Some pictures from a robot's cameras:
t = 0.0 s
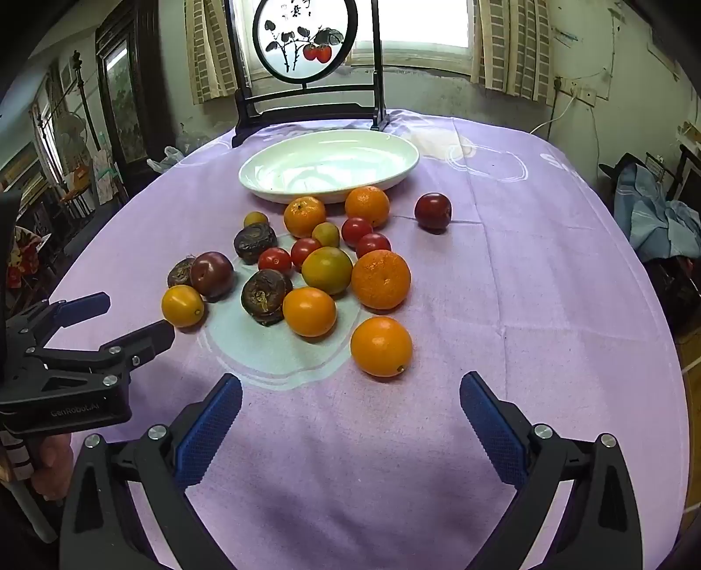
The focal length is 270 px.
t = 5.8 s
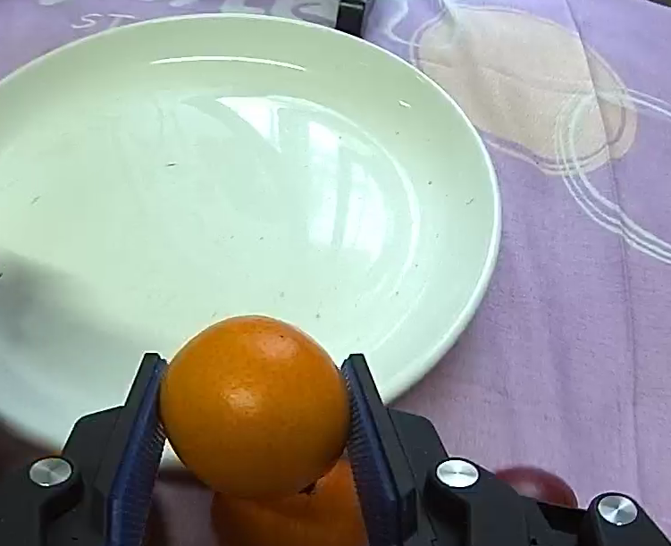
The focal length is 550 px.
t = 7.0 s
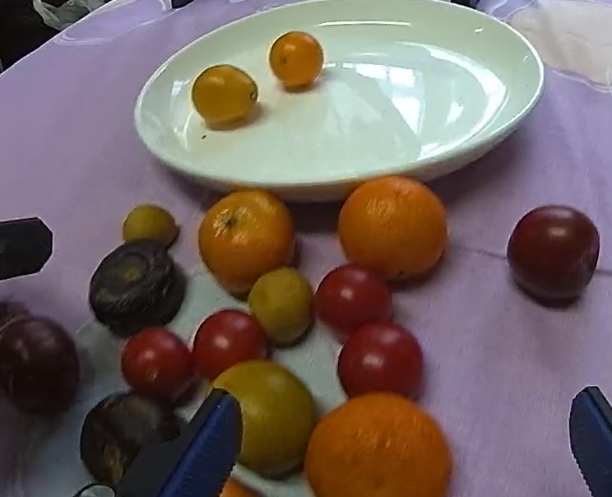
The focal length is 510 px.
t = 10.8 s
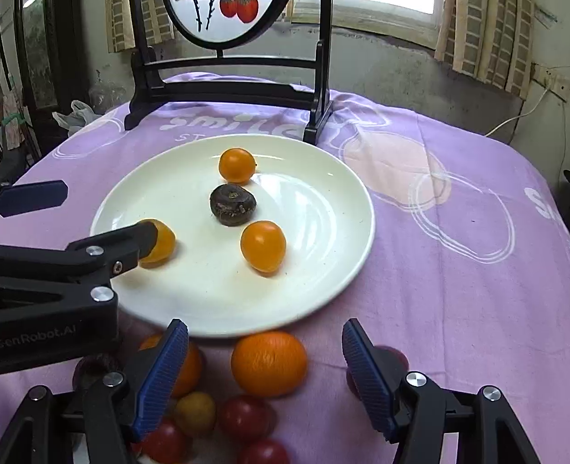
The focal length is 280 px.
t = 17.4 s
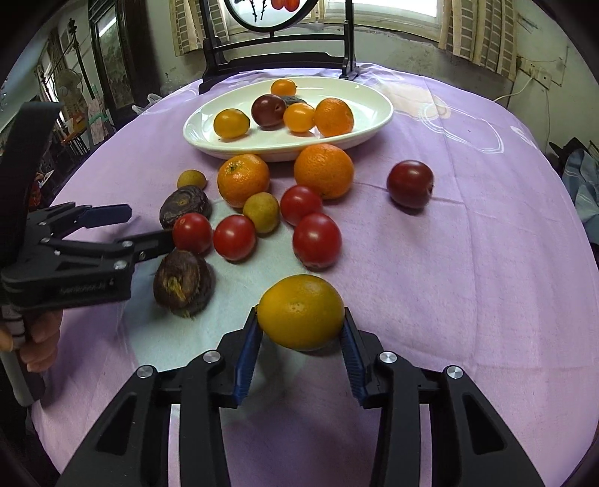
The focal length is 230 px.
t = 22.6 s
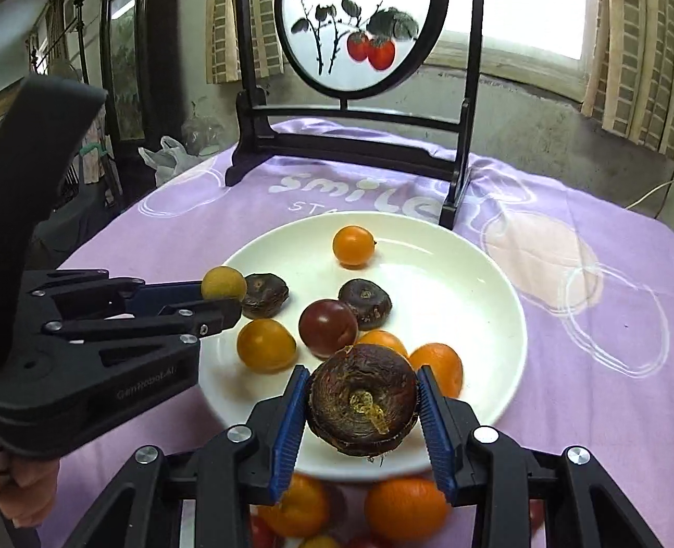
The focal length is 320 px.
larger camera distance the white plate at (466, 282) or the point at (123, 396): white plate at (466, 282)
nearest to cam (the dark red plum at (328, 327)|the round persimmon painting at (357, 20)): dark red plum
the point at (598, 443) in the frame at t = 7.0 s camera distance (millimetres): 86
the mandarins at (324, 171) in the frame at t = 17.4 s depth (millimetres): 153
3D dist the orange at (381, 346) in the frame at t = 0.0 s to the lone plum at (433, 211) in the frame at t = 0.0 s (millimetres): 161
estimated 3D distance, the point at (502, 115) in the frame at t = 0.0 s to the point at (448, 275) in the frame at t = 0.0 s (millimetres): 1104
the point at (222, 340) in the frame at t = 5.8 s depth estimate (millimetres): 104
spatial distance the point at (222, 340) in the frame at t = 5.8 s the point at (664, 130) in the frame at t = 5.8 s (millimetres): 324
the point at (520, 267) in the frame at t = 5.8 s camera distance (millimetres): 238
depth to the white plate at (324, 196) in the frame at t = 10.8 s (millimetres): 283
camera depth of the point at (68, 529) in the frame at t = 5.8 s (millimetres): 65
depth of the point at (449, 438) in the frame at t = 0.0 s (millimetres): 140
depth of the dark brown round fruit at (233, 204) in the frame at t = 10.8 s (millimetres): 246
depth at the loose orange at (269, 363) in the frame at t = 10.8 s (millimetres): 140
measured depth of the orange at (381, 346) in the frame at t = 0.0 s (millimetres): 156
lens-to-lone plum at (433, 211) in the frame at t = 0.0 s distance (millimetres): 250
